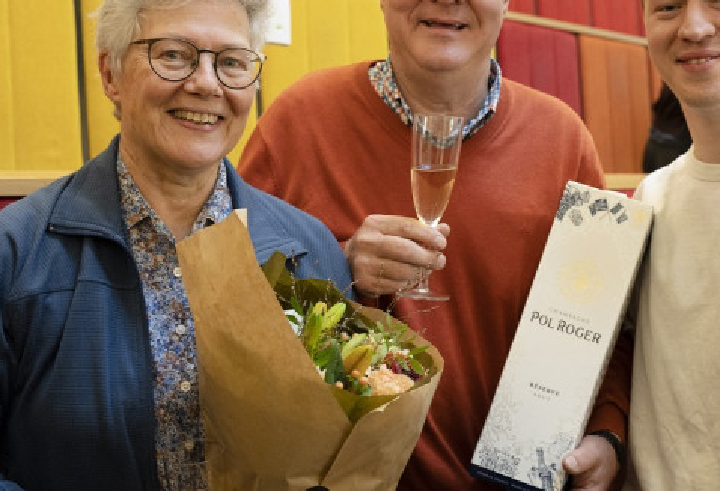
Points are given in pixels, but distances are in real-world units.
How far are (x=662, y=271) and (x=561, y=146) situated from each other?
0.23 metres

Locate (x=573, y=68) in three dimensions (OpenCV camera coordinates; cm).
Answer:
(59, -49, 248)

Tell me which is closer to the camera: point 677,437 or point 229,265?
point 229,265

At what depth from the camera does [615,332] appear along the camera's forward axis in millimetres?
860

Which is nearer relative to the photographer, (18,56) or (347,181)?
(347,181)

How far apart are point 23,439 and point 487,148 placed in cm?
55

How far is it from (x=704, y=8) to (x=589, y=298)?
287mm

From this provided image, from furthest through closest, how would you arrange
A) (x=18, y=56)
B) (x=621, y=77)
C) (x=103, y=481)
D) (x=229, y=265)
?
(x=621, y=77), (x=18, y=56), (x=103, y=481), (x=229, y=265)

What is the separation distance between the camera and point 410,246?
0.82 m

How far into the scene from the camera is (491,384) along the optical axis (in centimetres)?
98

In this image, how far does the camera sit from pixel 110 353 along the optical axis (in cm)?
74

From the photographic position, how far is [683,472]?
32.1 inches

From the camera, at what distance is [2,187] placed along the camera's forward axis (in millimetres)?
968

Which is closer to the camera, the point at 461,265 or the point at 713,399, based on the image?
the point at 713,399

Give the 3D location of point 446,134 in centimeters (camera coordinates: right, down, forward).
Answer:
(8, -10, 83)

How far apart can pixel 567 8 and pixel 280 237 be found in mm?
2837

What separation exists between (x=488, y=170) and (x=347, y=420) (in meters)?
0.46

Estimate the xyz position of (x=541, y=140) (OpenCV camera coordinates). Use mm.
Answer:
(207, -119, 1032)

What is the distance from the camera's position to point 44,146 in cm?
167

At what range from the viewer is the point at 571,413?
34.0 inches

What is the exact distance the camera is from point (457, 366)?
966 millimetres

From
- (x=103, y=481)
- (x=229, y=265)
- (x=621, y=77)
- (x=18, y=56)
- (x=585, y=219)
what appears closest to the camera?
(x=229, y=265)

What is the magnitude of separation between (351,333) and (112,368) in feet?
0.62
